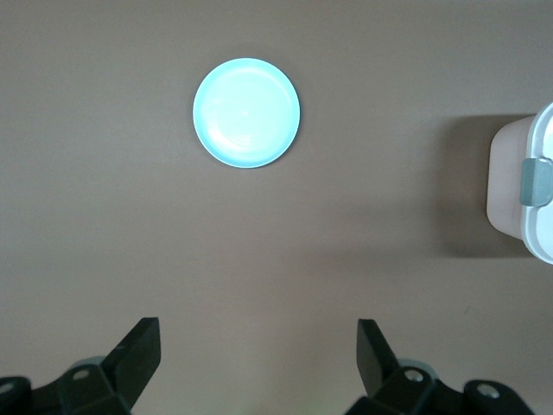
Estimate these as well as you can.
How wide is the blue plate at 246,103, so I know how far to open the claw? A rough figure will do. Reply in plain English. Probably around 18 centimetres.
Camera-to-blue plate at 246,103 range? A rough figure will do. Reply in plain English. The camera is 59 centimetres from the blue plate at 246,103.
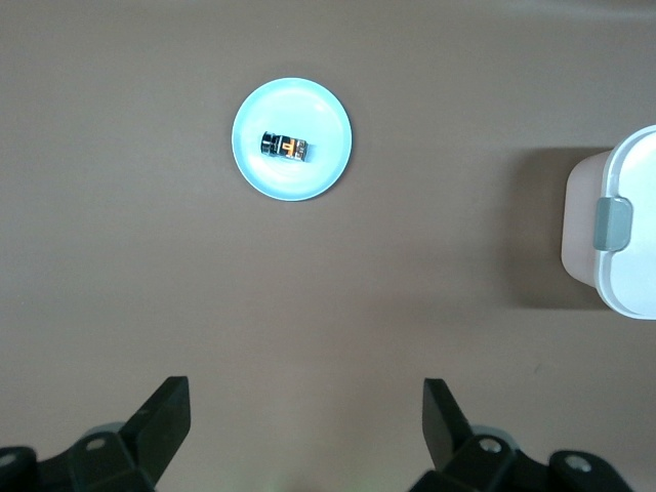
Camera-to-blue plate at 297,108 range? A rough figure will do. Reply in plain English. The camera is 61 centimetres from the blue plate at 297,108.
